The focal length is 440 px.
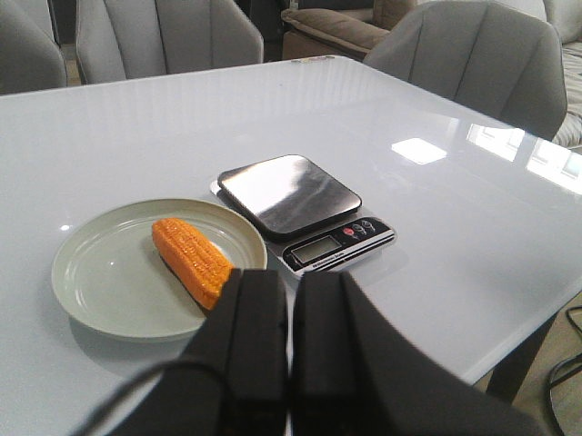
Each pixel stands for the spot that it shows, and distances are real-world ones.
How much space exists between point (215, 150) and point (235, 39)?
640 millimetres

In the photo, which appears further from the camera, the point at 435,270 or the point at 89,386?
the point at 435,270

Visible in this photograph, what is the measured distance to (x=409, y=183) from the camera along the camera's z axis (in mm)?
658

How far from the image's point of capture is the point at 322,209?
0.512 meters

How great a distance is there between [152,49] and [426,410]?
1264 mm

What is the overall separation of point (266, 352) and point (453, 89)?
3.931ft

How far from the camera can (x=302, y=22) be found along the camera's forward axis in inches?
75.68

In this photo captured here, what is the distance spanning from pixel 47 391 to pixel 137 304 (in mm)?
95

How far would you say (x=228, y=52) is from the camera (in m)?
1.233

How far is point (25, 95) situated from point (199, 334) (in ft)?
2.845

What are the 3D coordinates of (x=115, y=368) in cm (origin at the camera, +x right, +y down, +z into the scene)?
(-14.1, 13.7, 36.0)

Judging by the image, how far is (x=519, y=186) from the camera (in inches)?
26.81

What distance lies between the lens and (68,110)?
0.761 metres

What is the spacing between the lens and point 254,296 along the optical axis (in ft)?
0.319

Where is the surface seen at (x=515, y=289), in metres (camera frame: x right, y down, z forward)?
(0.243, 0.100, 0.488)

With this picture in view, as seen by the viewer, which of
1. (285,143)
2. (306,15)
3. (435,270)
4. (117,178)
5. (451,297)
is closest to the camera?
(451,297)

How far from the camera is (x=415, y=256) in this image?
1.705ft

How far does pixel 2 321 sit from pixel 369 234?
36.3 cm

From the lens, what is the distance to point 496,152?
2.540ft

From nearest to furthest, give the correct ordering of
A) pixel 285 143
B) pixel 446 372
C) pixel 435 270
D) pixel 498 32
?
pixel 446 372, pixel 435 270, pixel 285 143, pixel 498 32

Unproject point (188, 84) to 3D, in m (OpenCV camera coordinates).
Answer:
(-0.211, -0.233, 0.917)

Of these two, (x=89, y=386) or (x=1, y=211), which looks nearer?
(x=89, y=386)
